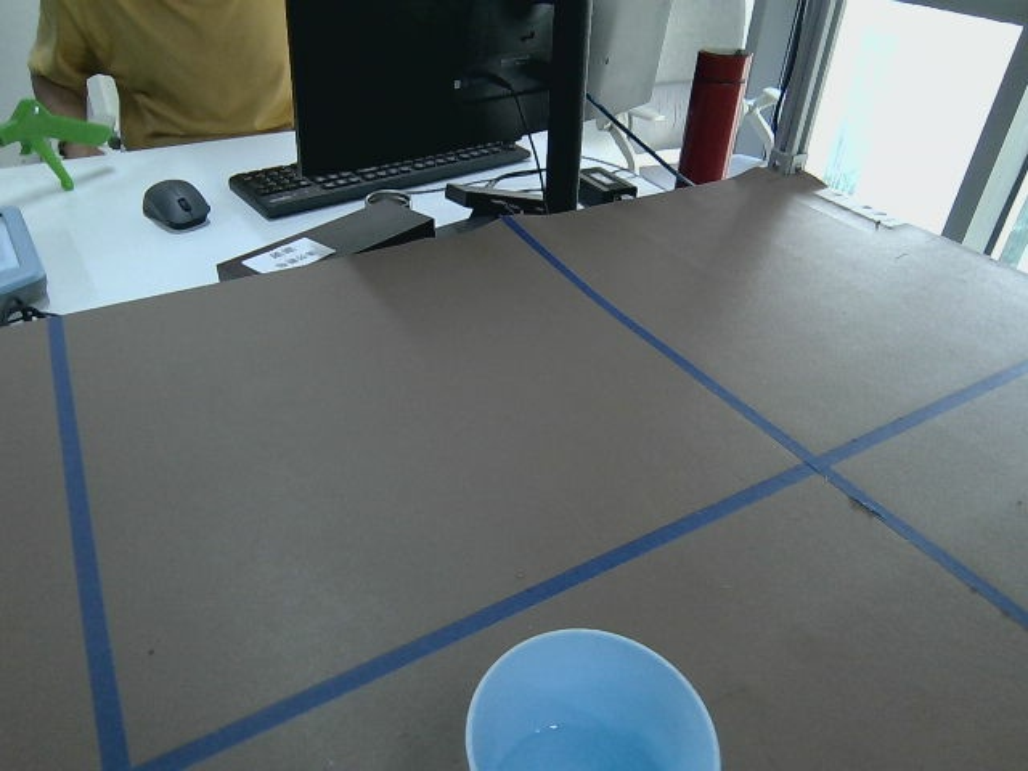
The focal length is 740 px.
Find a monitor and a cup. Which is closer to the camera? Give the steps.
Monitor: at (434, 82), depth ~ 75.7 cm
Cup: at (593, 715), depth ~ 27.3 cm
Depths: 27.3 < 75.7
Closer: cup
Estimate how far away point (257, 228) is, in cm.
93.7
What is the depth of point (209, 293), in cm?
61.1
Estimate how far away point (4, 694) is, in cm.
31.6
